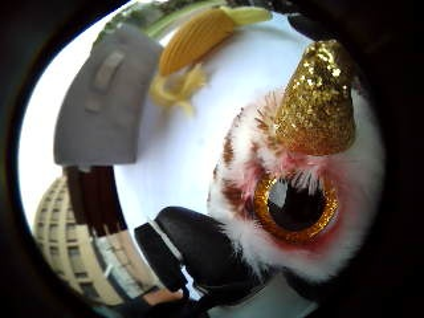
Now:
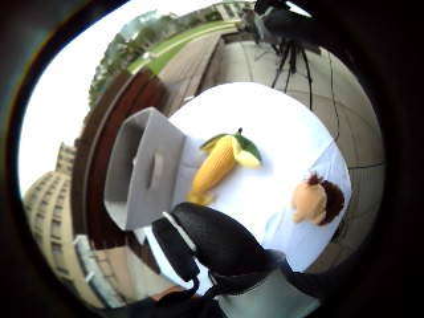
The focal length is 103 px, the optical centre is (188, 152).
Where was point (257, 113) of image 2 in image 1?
out of view
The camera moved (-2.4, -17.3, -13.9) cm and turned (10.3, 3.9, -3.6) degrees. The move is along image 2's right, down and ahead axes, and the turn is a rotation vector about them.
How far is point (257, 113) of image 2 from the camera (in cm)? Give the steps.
Match in image 1: out of view, so can't triangulate
Depth ≈ 27.2 cm
